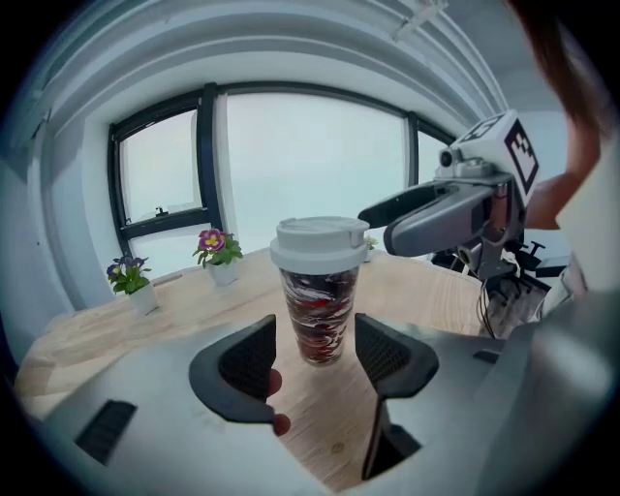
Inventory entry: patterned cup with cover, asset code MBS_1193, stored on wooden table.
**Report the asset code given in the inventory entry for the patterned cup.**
MBS_1193

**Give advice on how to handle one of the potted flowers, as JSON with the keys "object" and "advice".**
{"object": "potted flower", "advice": "Grip the white pot gently rather than the petals or leaves, and keep it level."}

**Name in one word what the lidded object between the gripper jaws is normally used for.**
Drinking

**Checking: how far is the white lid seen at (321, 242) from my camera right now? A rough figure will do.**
4in

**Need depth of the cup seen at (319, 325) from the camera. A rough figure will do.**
5in

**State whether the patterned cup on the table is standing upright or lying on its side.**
Standing upright

